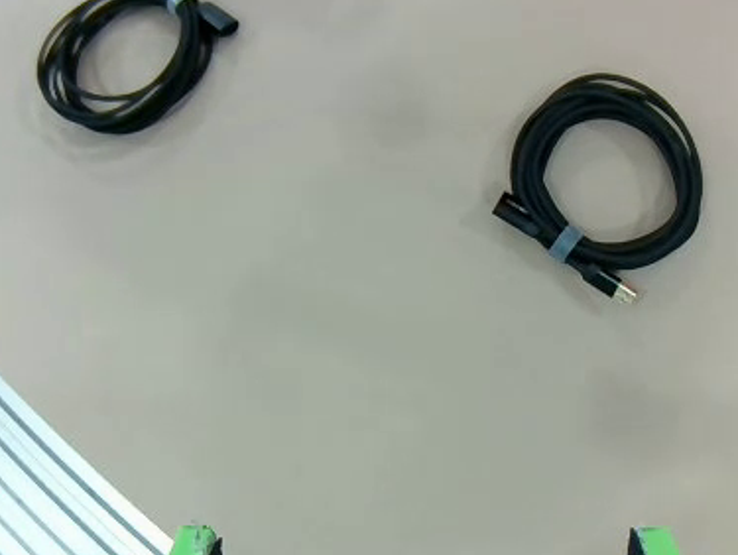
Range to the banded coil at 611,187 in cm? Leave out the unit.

43.1

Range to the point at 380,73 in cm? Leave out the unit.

46.2

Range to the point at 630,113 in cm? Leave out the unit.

42.2

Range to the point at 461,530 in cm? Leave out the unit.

40.4

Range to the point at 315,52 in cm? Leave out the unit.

47.0

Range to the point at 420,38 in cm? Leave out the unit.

46.4

